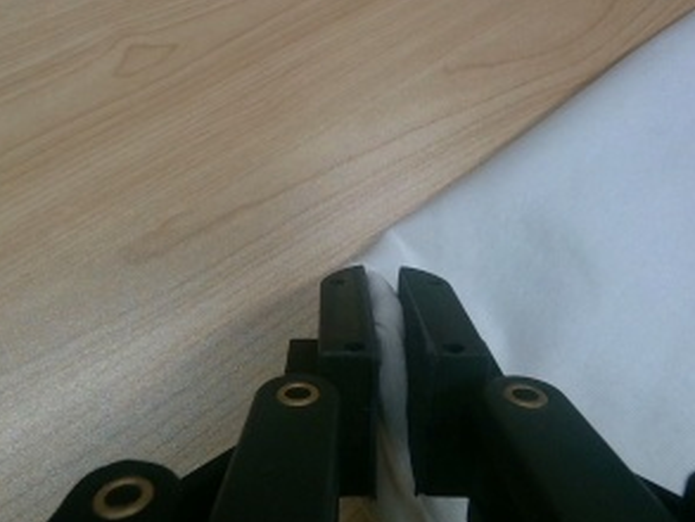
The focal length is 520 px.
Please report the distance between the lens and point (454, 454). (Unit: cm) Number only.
7.7
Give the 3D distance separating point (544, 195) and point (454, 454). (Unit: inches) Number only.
3.5
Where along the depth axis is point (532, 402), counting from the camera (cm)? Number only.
6.7
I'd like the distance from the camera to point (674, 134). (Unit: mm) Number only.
167
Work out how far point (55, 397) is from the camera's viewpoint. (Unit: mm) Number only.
108
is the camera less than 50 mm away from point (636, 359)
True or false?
False.
